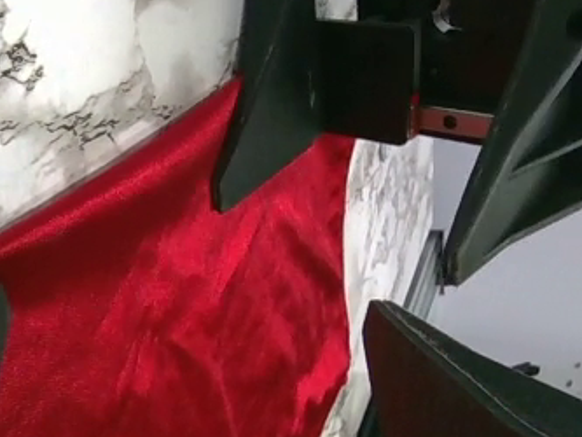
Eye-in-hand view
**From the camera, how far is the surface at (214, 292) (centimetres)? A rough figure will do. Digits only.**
26

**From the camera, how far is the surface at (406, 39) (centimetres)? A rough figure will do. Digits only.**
27

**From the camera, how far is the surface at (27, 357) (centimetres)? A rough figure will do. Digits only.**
16

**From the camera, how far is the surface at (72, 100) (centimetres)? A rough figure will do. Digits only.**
17

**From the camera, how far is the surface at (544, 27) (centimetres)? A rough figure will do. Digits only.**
21

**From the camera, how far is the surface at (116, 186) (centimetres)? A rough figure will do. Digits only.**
19

